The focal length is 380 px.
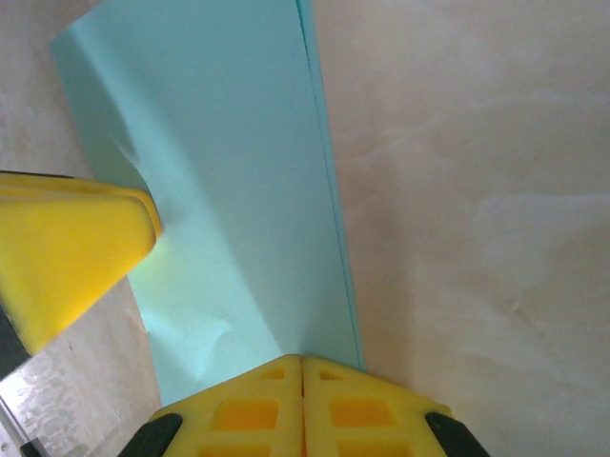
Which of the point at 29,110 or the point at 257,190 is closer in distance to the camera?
the point at 257,190

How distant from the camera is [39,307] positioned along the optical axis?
0.263ft

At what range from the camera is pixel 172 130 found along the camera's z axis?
98 millimetres

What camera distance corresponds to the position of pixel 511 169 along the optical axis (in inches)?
2.05

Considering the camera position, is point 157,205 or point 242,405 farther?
point 157,205

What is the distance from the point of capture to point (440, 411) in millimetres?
64

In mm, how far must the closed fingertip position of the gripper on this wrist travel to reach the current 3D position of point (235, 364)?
27

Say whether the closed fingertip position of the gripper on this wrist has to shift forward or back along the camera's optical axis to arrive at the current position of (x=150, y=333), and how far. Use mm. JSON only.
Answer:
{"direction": "forward", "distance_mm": 48}

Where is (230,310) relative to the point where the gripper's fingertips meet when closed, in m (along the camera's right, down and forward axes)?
(-0.021, -0.014, 0.011)

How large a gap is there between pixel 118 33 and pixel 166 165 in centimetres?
3.8

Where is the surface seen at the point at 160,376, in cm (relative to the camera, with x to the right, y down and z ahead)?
(-5.7, 5.7, 14.6)

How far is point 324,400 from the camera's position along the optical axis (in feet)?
0.223

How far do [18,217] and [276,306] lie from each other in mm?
58

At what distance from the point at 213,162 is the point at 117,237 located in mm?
32

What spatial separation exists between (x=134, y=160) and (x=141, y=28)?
1.47 inches

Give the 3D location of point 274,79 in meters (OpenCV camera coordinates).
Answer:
(-0.006, -0.030, 0.074)

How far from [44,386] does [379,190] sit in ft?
1.100

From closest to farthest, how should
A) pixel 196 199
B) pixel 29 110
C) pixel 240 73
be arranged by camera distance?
1. pixel 240 73
2. pixel 196 199
3. pixel 29 110

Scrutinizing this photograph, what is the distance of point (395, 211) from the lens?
0.213 feet

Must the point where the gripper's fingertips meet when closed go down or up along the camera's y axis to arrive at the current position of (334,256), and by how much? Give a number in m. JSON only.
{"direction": "up", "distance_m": 0.030}

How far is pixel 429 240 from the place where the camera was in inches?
2.46

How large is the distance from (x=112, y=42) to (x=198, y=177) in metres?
0.048

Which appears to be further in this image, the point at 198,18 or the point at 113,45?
the point at 113,45

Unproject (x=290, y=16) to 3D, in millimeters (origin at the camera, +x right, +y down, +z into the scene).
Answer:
(-3, -39, 68)

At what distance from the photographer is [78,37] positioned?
11.6 cm

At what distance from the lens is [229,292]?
102 mm

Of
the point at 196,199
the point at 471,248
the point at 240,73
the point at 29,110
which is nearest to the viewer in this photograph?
the point at 471,248
